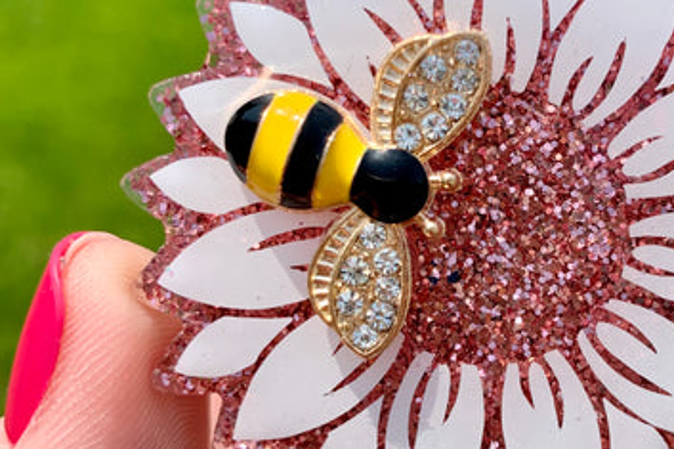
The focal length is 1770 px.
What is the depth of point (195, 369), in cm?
12.2
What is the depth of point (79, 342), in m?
0.123
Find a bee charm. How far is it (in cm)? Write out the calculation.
Location: (363, 172)
Endpoints: (321, 318), (413, 39)
Size in pixels = √((413 - 321)² + (318 - 39)²) = 294 px
Physical size ≈ 2.0 cm
Depth = focal length · physical size / size in pixels = 1770 · 2.0 / 294 = 12.0 cm
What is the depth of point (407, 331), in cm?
12.5
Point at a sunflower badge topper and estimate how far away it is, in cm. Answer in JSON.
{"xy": [478, 220], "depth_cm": 12.5}
